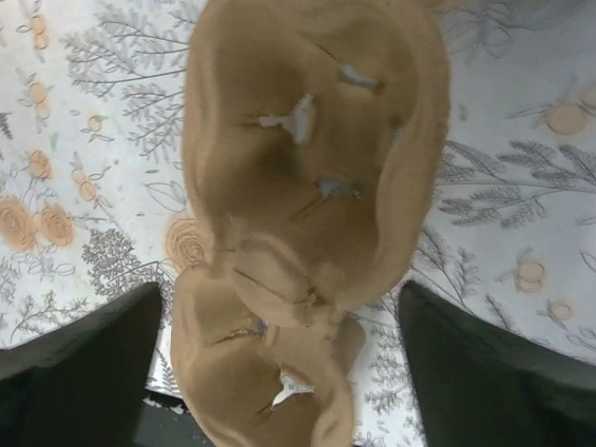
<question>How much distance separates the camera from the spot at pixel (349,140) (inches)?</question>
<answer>Its depth is about 6.9 inches.</answer>
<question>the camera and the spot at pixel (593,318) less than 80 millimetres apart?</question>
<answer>no</answer>
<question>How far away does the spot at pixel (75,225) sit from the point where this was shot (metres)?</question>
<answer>0.278 metres, roughly.</answer>
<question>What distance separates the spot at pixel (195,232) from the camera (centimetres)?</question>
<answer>24.3 centimetres.</answer>
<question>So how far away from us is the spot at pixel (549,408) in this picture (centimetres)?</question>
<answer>Approximately 6.7 centimetres.</answer>
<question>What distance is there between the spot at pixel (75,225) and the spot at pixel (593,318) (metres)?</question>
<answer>Approximately 0.275 metres.</answer>
